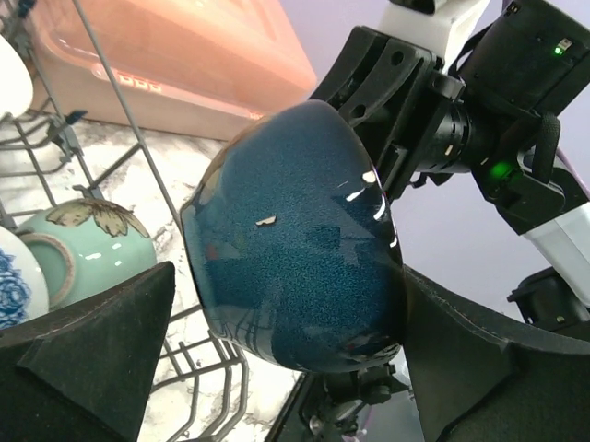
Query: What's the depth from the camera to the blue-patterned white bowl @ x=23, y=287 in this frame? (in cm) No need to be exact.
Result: 22 centimetres
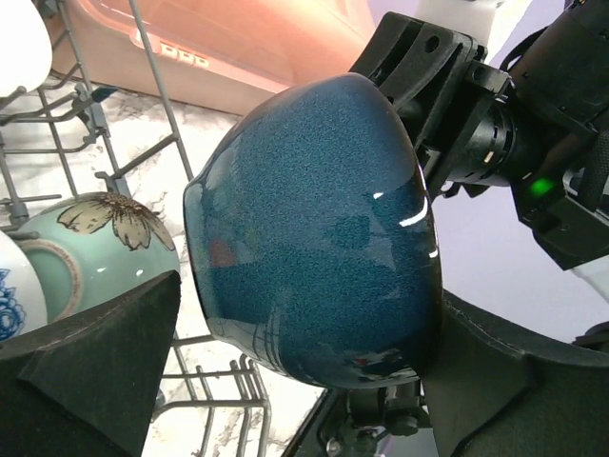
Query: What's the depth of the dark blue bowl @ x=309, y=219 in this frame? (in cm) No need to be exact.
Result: 10 centimetres
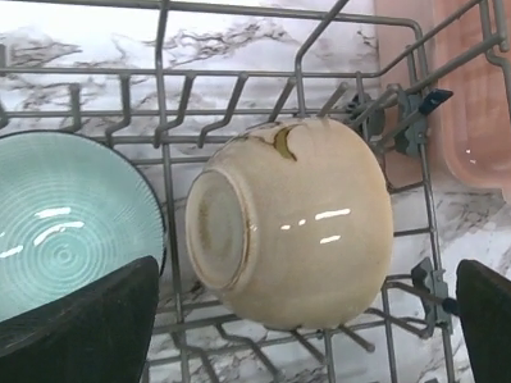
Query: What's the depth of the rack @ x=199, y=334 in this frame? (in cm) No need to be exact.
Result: 33 centimetres
